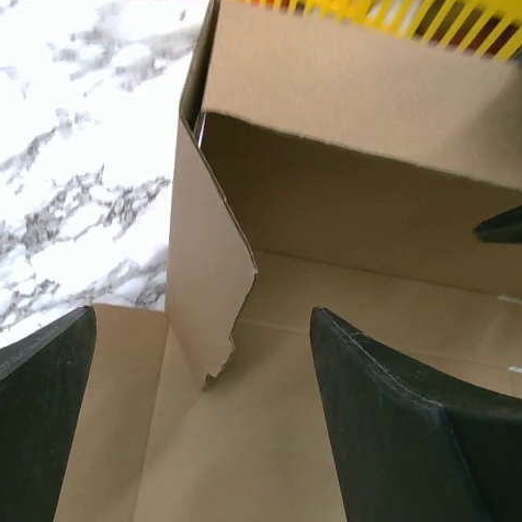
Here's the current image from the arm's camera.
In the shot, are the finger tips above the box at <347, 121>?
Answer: No.
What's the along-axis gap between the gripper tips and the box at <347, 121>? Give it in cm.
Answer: It's 5.1 centimetres.
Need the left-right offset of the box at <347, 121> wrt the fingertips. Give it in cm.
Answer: Estimate: 5.0 centimetres to the right.
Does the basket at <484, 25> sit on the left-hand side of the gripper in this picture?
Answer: no
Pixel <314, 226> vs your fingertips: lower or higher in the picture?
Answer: Pixel <314, 226> is higher in the picture.
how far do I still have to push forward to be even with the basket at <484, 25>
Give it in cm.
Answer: 28.1 centimetres.
